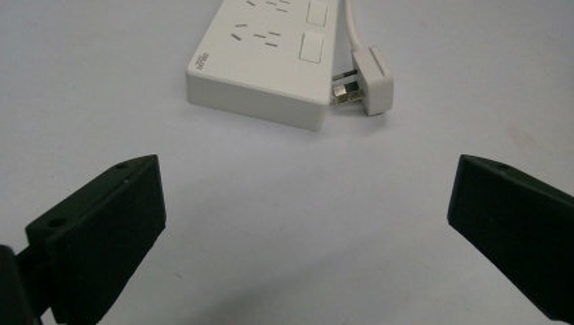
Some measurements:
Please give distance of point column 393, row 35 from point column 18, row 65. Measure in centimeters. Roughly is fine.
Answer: roughly 28 centimeters
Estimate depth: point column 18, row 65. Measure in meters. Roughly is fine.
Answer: 0.18 meters, roughly.
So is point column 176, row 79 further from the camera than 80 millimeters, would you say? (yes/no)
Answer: Yes
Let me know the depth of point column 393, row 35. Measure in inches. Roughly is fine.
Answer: Roughly 10 inches.
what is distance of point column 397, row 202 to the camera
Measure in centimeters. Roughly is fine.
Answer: 17 centimeters, roughly.
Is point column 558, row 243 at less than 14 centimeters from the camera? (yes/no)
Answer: Yes
